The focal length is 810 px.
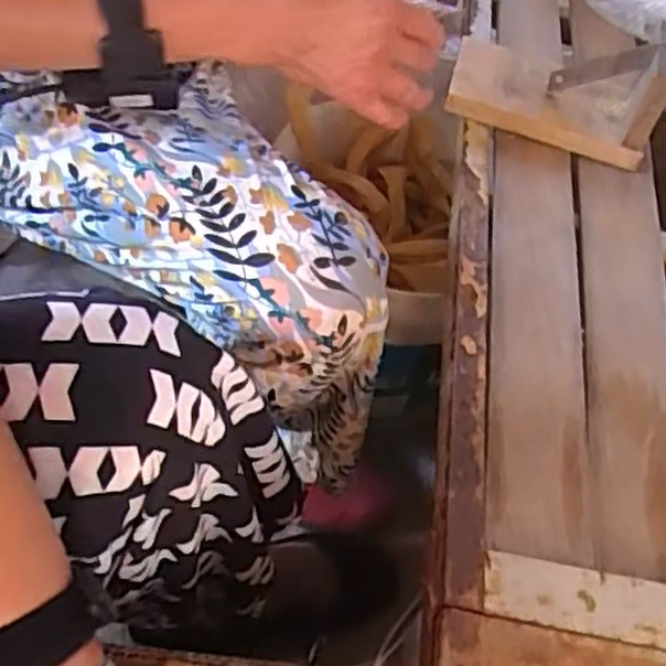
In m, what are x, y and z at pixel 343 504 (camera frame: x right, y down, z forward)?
(0.011, 0.159, 0.772)

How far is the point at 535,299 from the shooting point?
52.9 cm

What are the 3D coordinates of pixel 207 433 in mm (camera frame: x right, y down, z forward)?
(-62, 49, 408)

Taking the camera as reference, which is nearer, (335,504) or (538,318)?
(538,318)

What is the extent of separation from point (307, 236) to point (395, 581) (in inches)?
18.06

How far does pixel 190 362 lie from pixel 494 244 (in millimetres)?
255

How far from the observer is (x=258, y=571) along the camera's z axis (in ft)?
1.773

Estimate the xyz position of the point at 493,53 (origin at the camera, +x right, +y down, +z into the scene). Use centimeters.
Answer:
(13.3, -23.2, 65.1)

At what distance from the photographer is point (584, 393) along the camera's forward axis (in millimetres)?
492

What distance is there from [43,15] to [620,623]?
0.431 m

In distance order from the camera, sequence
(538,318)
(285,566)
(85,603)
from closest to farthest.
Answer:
(85,603)
(538,318)
(285,566)

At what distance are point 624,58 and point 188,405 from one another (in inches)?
17.08

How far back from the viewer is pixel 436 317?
2.197 feet

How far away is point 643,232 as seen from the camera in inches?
23.20

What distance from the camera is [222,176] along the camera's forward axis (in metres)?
0.463

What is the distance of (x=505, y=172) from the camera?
607mm

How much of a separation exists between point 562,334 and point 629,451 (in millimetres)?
82

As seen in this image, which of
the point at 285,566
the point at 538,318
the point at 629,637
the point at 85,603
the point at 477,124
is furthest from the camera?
the point at 285,566

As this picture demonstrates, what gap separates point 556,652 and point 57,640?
237mm

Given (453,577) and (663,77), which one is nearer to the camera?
(453,577)

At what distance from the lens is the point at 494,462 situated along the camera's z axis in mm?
459

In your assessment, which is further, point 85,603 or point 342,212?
point 342,212

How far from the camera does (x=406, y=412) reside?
0.855 m
